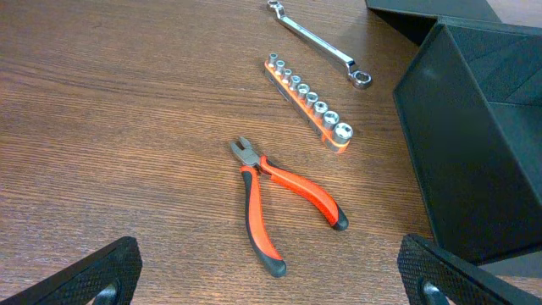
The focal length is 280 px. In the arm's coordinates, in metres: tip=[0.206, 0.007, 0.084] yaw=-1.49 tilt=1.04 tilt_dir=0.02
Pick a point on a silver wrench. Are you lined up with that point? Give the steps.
Silver wrench: at (360, 77)
Spot straight below the gripper: (253, 288)
Error right in the image: about 0.103 m
Error up in the image: about 0.203 m
Image right, in the arm's axes = (cos(yaw), sin(yaw)) = (cos(-1.49), sin(-1.49)) = (0.081, -0.997)
Image up, in the arm's axes = (-sin(yaw), cos(yaw)) = (0.997, 0.081)
Move = error right * image right + error up * image up = 0.103 * (0.081, -0.997) + 0.203 * (0.997, 0.081) = (0.211, -0.086) m
Target = tip + move = (0.206, 0.007) + (0.211, -0.086) = (0.417, -0.079) m
Distance to move = sqrt(0.211^2 + (-0.086)^2) = 0.228 m
Lined up (within 0.02 m)? 0.228 >= 0.02, so no
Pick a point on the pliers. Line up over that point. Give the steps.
Pliers: at (257, 163)
Spot straight below the gripper: (253, 288)
Error right in the image: about -0.002 m
Error up in the image: about 0.087 m
Image right, in the arm's axes = (cos(yaw), sin(yaw)) = (cos(-1.49), sin(-1.49)) = (0.081, -0.997)
Image up, in the arm's axes = (-sin(yaw), cos(yaw)) = (0.997, 0.081)
Move = error right * image right + error up * image up = -0.002 * (0.081, -0.997) + 0.087 * (0.997, 0.081) = (0.087, 0.009) m
Target = tip + move = (0.206, 0.007) + (0.087, 0.009) = (0.293, 0.016) m
Distance to move = sqrt(0.087^2 + 0.009^2) = 0.087 m
Lined up to begin with (within 0.02 m)? 0.087 >= 0.02, so no
